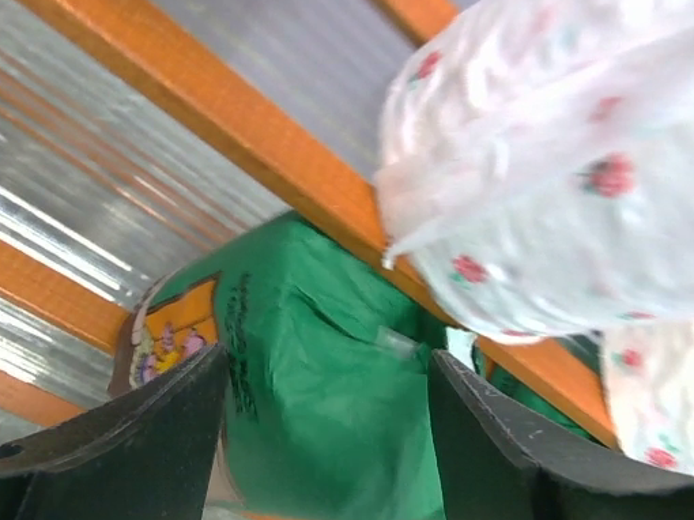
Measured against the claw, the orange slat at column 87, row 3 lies left.
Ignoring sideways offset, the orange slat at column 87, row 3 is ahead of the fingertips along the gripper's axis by 0.05 m.
